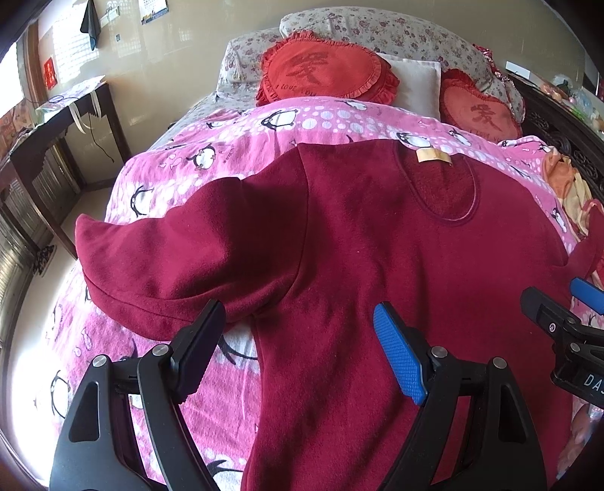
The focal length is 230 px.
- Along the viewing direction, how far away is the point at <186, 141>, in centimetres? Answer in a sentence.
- From the lens, the point at <186, 141> is about 38.2 centimetres away.
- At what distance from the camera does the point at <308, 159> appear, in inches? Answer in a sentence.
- In this image, the depth of the point at <308, 159> is roughly 8.6 inches.
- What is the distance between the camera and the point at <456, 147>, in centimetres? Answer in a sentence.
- The z-distance from the camera to the point at <456, 147> is 25.3 centimetres.
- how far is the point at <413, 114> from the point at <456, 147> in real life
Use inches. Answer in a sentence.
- The estimated distance from the point at <413, 114> to the point at <456, 147> is 5.2 inches.
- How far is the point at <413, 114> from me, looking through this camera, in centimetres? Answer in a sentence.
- The camera sees the point at <413, 114> at a depth of 33.7 centimetres.
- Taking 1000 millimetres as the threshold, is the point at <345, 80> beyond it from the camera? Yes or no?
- No.
